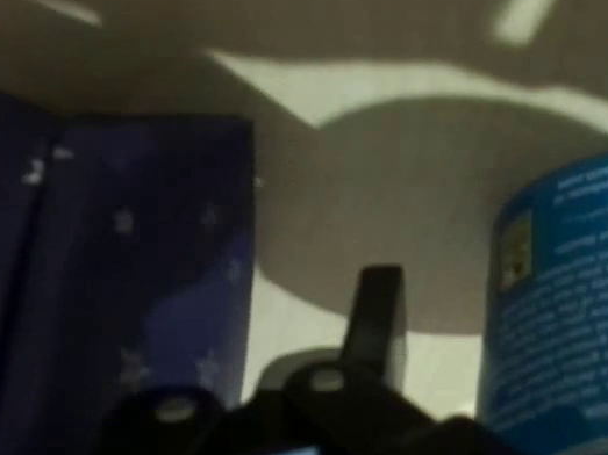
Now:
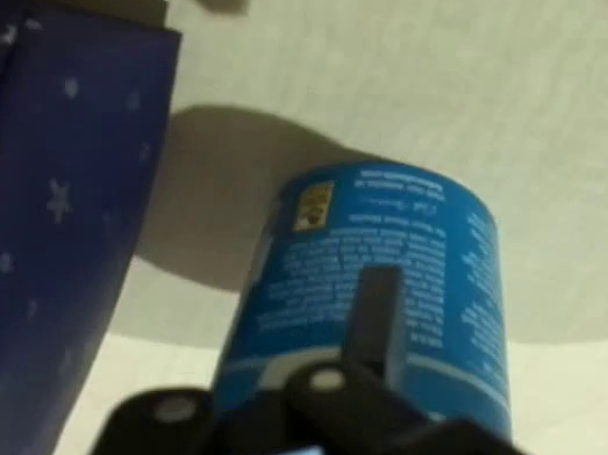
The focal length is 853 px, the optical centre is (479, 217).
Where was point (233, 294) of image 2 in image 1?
hidden
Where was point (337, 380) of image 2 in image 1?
on the gripper
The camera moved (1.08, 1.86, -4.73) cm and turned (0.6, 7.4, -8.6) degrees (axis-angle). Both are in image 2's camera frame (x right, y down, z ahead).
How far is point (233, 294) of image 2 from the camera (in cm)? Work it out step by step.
In image 1: hidden, so can't triangulate
Depth ≈ 31.5 cm
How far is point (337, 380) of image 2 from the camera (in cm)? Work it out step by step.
In image 1: it moves with the camera, so can't triangulate
Depth ≈ 11.5 cm
